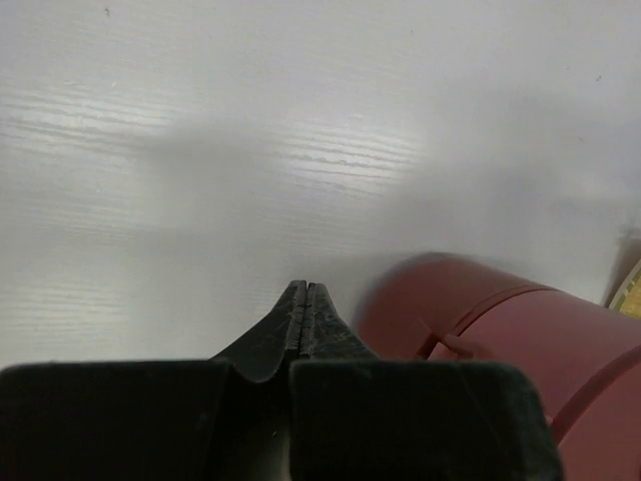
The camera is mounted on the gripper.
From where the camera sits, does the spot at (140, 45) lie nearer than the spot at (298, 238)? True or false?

true

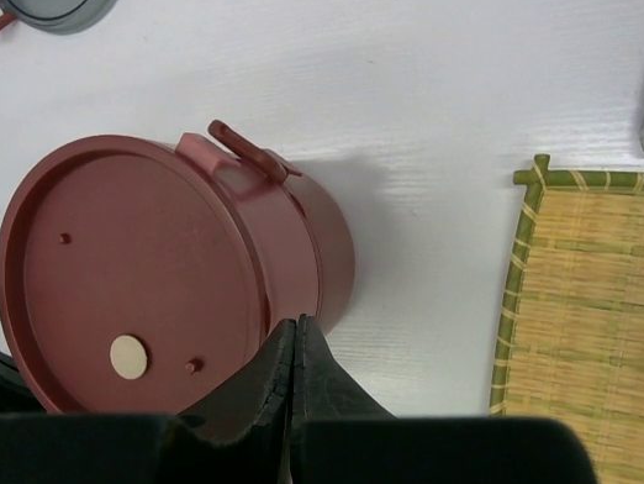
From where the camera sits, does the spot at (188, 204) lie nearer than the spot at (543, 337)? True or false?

true

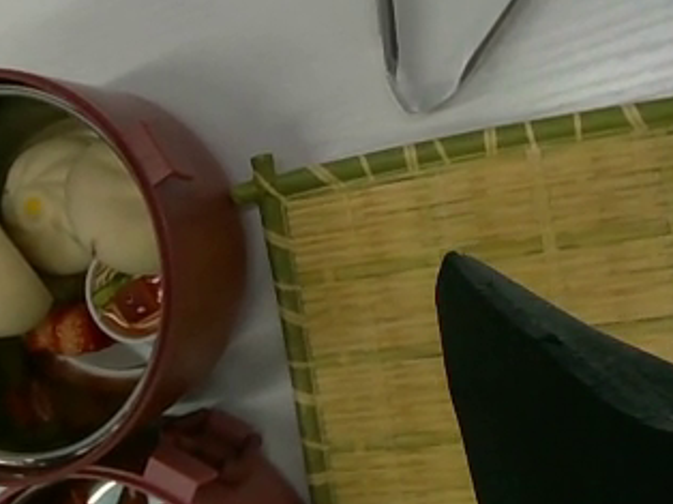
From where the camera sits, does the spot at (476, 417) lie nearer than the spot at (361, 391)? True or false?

true

